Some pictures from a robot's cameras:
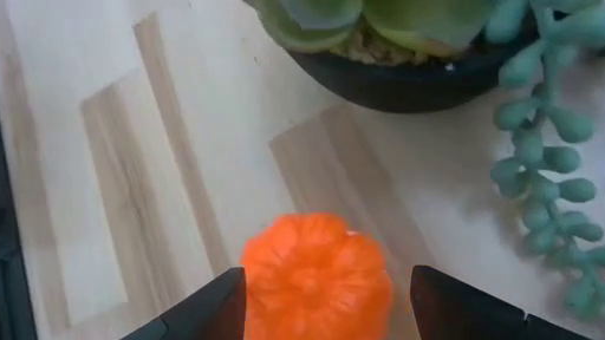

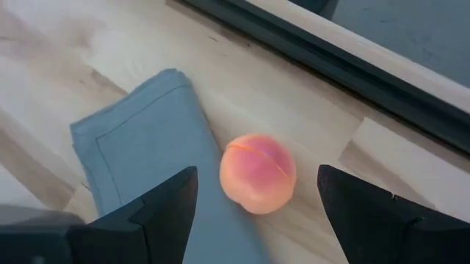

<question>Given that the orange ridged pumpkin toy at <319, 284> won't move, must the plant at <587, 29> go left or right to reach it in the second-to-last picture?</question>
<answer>left</answer>
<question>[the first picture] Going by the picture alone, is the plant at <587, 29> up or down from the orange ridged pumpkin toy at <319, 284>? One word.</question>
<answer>up</answer>
